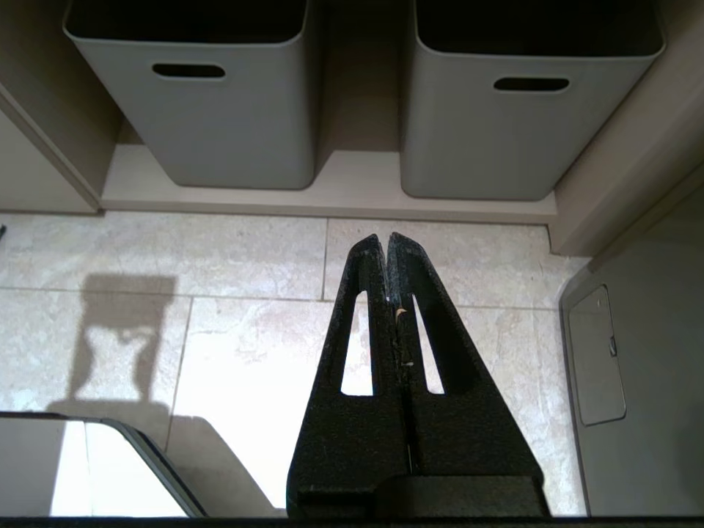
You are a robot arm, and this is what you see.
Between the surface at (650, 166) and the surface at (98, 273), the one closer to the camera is the surface at (650, 166).
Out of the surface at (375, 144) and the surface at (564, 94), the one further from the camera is the surface at (375, 144).
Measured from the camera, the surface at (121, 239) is 28.3 in away.
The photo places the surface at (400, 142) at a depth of 29.1 in.
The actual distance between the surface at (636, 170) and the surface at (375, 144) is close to 14.3 in.
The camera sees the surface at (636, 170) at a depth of 20.4 in.
